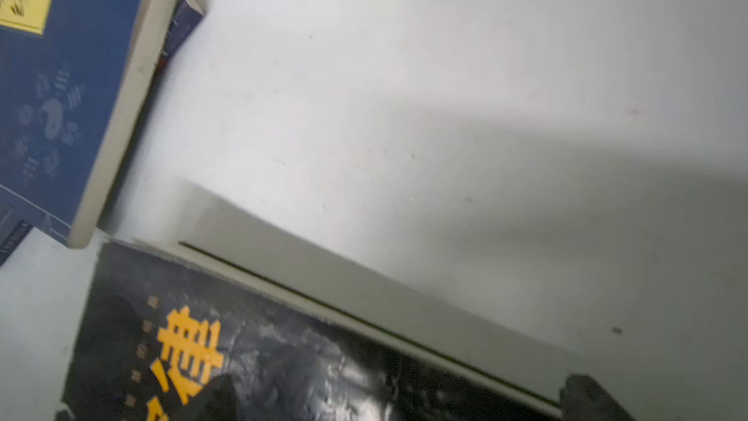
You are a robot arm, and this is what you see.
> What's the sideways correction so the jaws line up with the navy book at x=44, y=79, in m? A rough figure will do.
Left by 0.18m
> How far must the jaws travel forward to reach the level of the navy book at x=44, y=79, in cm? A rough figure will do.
15cm
